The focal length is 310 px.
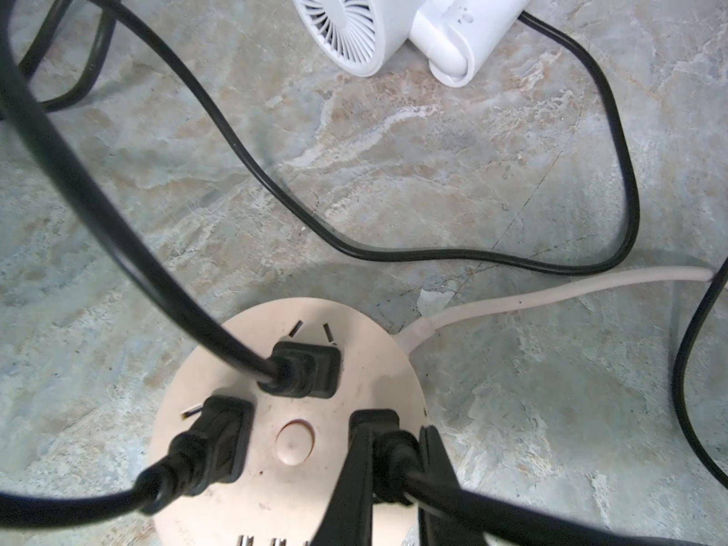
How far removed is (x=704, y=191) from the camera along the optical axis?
0.563 ft

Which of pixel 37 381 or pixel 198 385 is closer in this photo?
pixel 198 385

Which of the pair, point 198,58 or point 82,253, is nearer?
point 82,253

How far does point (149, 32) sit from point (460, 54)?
184 millimetres

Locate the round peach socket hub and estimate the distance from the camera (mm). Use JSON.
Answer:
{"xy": [289, 426], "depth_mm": 123}

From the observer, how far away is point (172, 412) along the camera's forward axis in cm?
12.9

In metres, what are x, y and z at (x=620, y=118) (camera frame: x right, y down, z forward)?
(0.161, -0.090, 0.177)

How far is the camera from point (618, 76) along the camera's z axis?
7.38 inches

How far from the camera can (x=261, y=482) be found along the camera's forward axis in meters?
0.122

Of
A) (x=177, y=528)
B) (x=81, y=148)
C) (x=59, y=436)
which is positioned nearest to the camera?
(x=177, y=528)

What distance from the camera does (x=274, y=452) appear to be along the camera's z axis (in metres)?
0.123

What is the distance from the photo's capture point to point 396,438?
87 mm

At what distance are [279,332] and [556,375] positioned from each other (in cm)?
14.2

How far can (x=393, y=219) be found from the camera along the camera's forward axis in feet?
0.562

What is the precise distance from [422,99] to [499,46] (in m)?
0.066

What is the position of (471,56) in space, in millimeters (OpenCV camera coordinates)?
(57, -106, 155)

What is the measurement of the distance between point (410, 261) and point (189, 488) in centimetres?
12.3

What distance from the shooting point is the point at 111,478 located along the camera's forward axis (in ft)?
0.497

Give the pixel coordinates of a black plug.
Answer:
(375,421)
